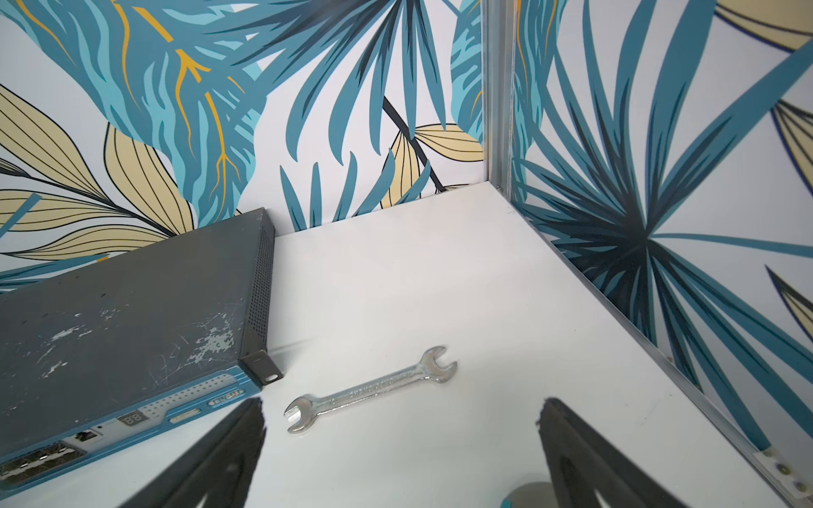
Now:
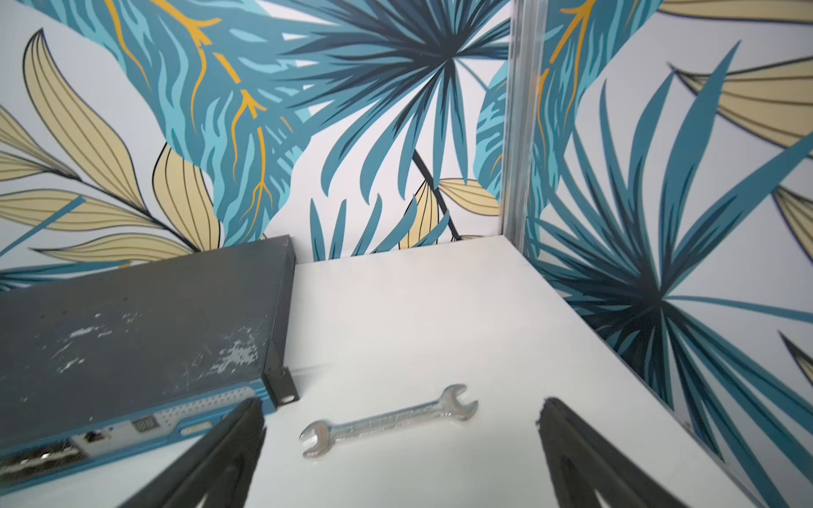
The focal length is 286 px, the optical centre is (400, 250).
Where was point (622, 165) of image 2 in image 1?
[608, 91]
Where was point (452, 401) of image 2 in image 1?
[432, 364]
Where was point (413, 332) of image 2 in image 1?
[394, 297]
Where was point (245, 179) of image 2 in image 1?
[204, 153]
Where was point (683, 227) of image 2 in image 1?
[671, 159]
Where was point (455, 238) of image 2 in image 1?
[439, 189]
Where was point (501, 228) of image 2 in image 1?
[486, 173]
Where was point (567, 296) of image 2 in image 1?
[554, 239]
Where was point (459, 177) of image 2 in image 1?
[436, 122]
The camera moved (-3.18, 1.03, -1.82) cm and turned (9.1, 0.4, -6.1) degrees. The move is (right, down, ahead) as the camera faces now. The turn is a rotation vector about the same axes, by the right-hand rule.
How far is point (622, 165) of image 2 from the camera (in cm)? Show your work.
In image 1: (608, 91)
Lens distortion: small, but non-square pixels can throw off triangulation
Estimated depth ≈ 29.2 cm
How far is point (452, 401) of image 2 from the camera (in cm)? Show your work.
In image 1: (432, 364)
Lens distortion: small, but non-square pixels can throw off triangulation
Estimated depth ≈ 25.0 cm
